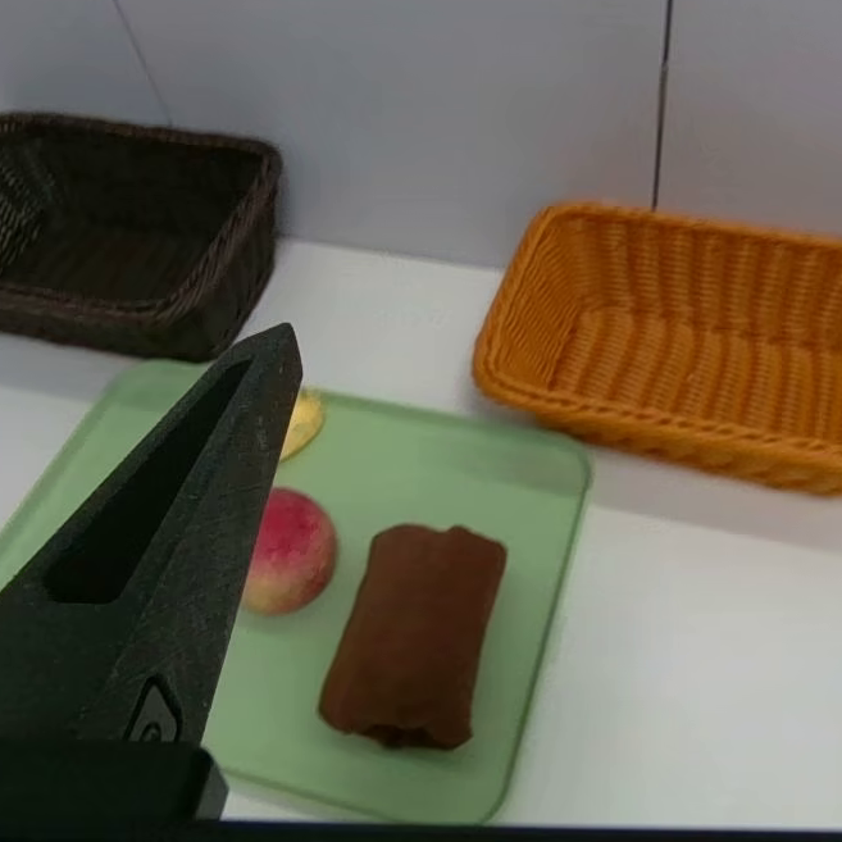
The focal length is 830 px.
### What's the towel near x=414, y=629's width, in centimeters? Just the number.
7.5

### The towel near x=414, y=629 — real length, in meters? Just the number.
0.121

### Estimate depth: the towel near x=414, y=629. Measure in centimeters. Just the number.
45.5

